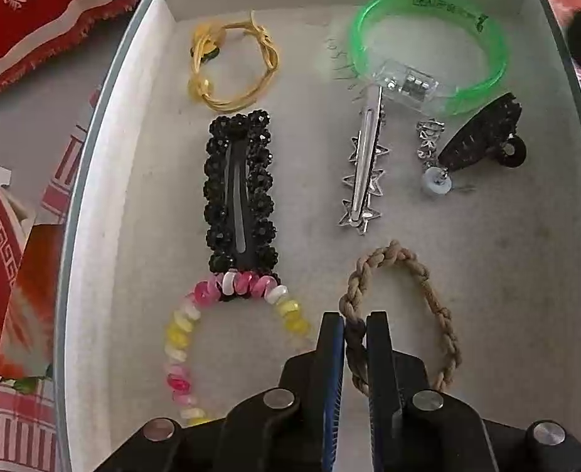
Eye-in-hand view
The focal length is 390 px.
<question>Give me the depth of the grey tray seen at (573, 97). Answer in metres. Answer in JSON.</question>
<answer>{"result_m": 0.123}</answer>
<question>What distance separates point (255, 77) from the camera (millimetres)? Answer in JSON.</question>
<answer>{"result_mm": 179}</answer>
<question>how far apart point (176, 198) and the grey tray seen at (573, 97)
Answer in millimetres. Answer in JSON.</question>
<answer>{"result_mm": 181}</answer>
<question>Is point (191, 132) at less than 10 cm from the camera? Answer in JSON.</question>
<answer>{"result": false}</answer>
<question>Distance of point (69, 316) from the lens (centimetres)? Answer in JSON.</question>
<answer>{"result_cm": 13.9}</answer>
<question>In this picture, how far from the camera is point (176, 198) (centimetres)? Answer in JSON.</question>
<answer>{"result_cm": 17.1}</answer>
